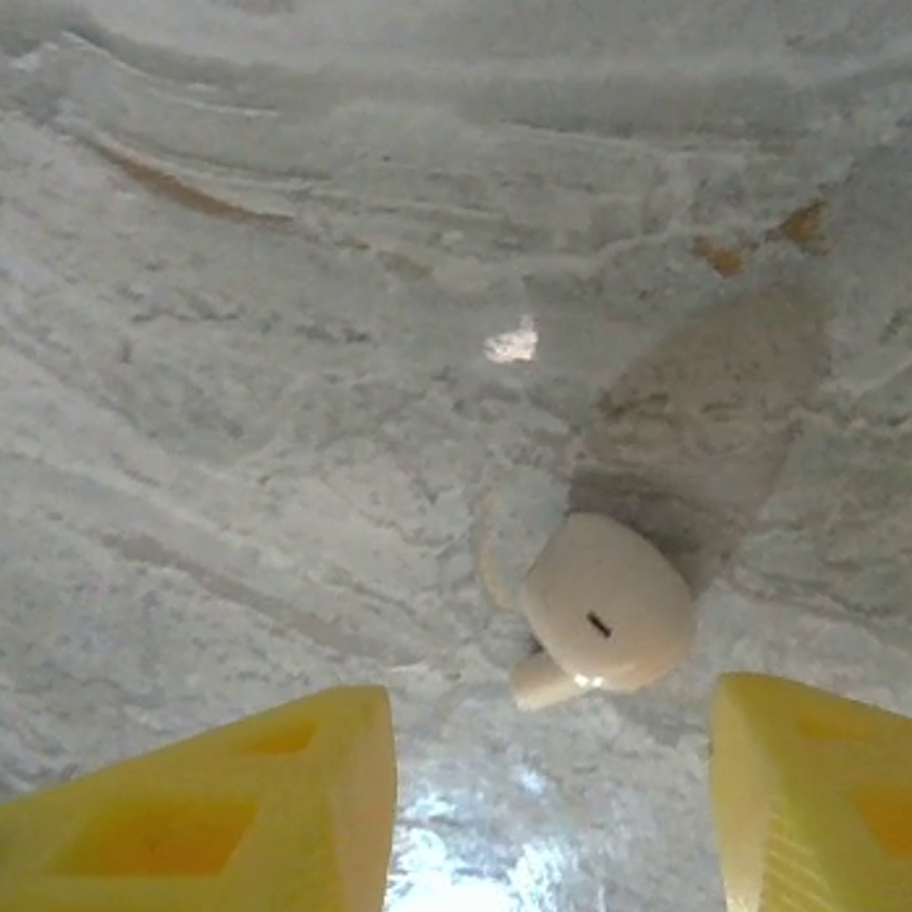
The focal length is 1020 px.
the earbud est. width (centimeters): 1.7
